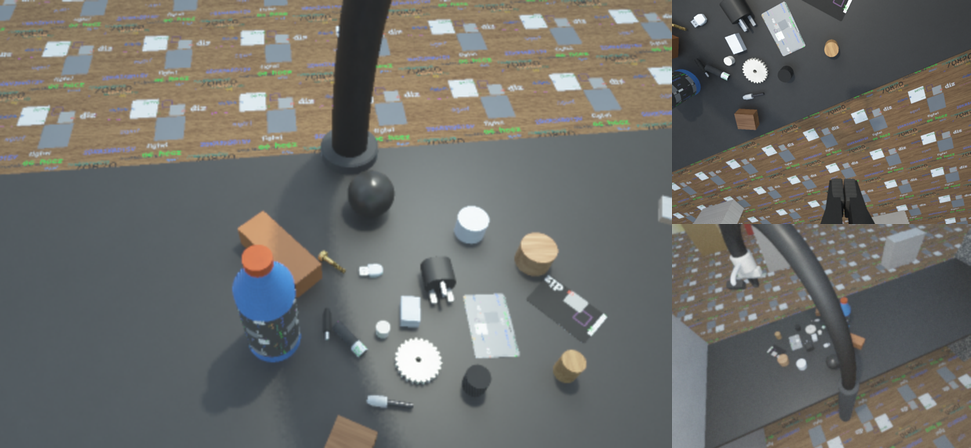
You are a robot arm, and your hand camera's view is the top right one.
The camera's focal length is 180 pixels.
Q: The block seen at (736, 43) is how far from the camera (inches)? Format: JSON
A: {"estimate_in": 13.9}
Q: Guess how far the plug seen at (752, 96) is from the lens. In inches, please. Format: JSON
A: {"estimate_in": 16.5}
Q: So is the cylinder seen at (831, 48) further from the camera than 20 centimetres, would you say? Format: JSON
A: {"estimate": true}
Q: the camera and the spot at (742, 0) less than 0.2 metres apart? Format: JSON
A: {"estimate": false}
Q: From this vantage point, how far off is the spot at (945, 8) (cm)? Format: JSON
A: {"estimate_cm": 31.9}
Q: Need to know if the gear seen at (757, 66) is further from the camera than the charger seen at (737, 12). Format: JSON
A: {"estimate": true}
